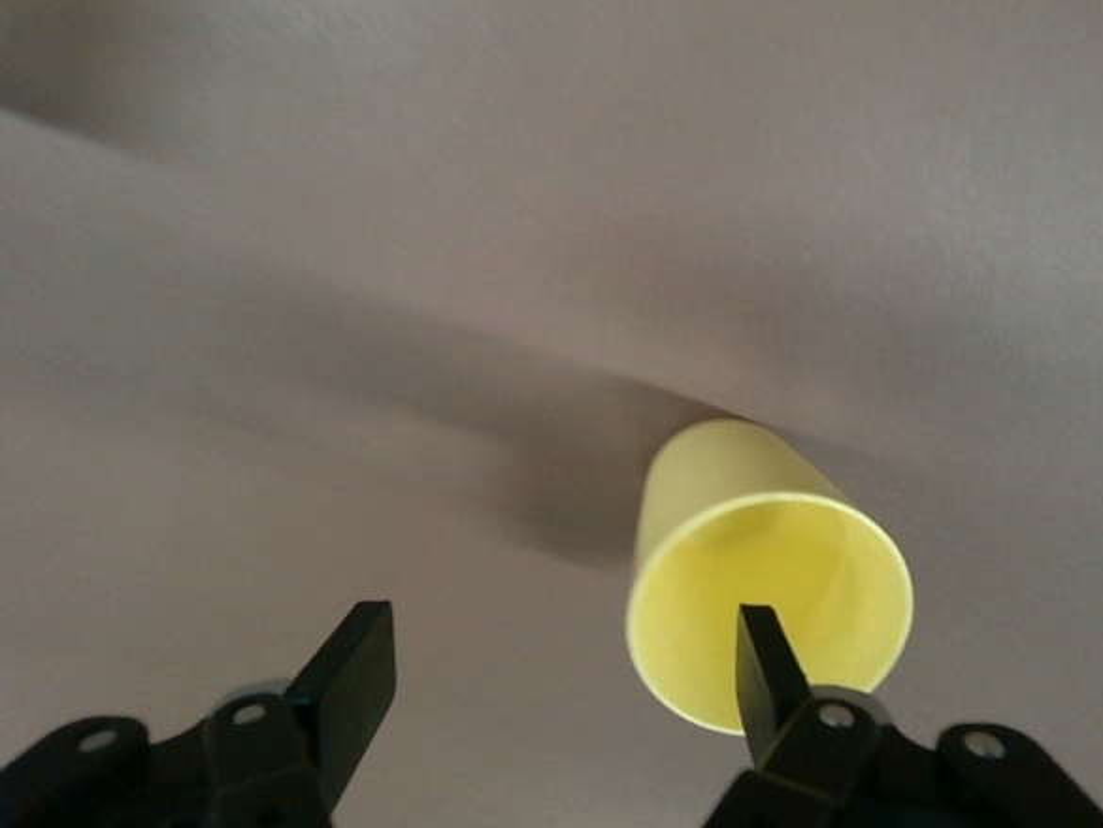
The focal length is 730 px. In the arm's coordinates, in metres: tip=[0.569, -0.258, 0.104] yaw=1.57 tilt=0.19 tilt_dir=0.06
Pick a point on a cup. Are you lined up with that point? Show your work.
Cup: at (790, 553)
Spot straight below the gripper: (577, 470)
Offset right in the picture ≈ 0.075 m
Offset up in the picture ≈ -0.024 m
Picture right, in the arm's axes = (cos(yaw), sin(yaw)) = (cos(1.57), sin(1.57)) = (0.001, 1.000)
Picture up, in the arm's axes = (-sin(yaw), cos(yaw)) = (-1.000, 0.001)
Move = offset right · picture right + offset up · picture up = 0.075 · (0.001, 1.000) + (-0.024) · (-1.000, 0.001) = (0.024, 0.075) m
Target = tip + move = (0.569, -0.258) + (0.024, 0.075) = (0.593, -0.183) m
Distance to move = √(0.024² + 0.075²) = 0.079 m
Lined up (within 0.02 m)? 0.079 ≥ 0.02, so no
